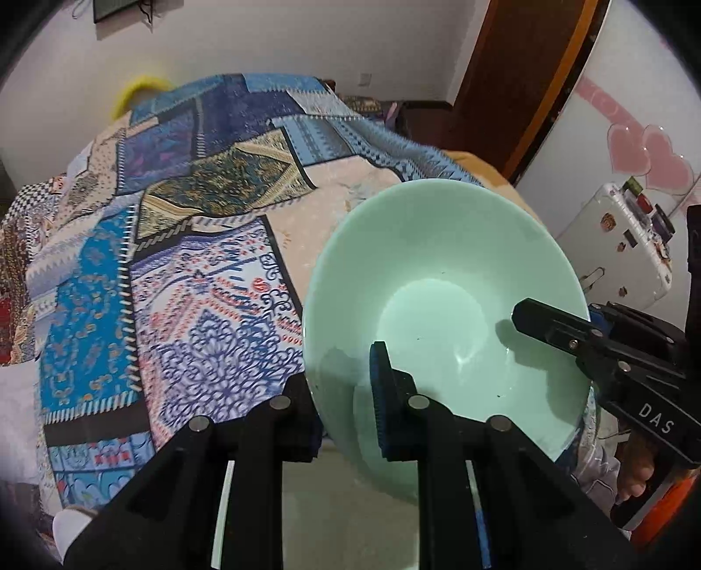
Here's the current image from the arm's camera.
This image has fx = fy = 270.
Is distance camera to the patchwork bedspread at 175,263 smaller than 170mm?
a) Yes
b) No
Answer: b
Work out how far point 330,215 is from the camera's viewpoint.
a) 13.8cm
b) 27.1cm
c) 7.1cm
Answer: b
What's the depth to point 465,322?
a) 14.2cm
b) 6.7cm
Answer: a
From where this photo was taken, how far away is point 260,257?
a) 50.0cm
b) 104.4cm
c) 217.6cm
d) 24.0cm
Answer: d
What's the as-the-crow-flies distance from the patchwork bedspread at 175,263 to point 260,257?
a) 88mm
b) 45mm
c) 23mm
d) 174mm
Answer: a
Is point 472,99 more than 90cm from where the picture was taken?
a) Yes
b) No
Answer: a
